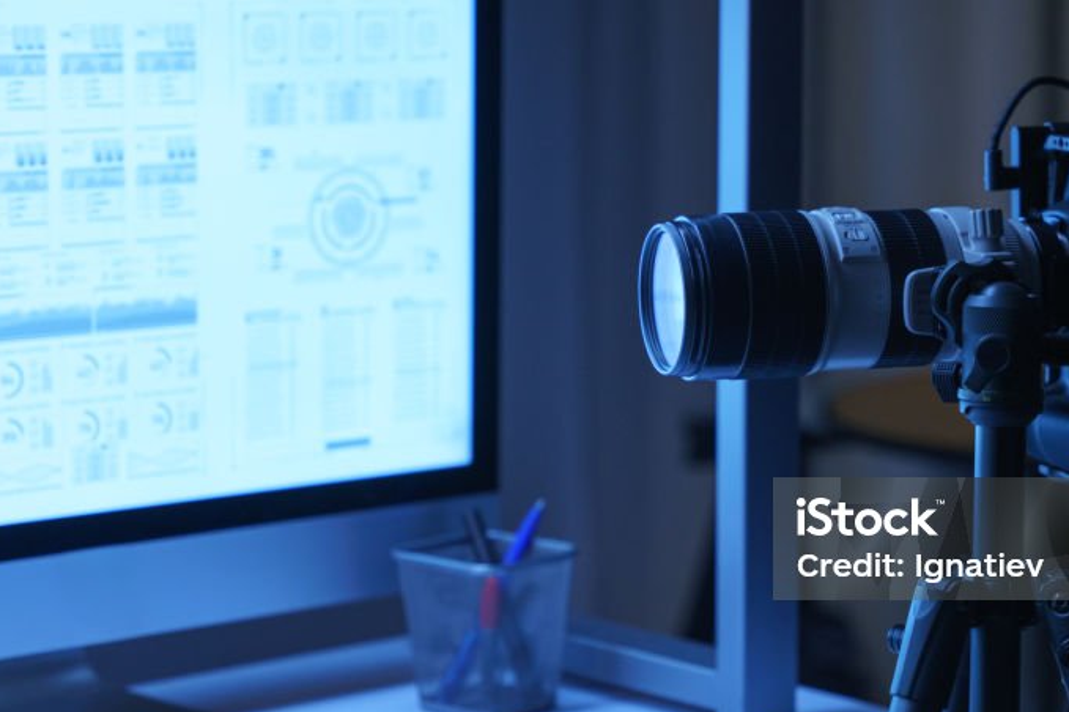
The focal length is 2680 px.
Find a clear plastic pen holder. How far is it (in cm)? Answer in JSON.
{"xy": [485, 626], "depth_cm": 150.3}
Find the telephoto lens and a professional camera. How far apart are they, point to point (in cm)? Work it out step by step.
Telephoto lens: pixel (791, 289), depth ~ 127.1 cm
Professional camera: pixel (920, 267), depth ~ 129.2 cm
Difference across the image ~ 6.5 cm
Depth difference = 129.2 - 127.1 = 2.1 cm
Straight-line distance = sqrt(difference across the image**2 + depth difference**2) = sqrt(6.5**2 + 2.1**2) = 6.8 cm
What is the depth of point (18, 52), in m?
1.390
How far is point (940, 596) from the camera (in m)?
1.207
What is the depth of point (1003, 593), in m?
1.213
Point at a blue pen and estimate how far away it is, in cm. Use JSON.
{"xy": [491, 600], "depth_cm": 150.0}
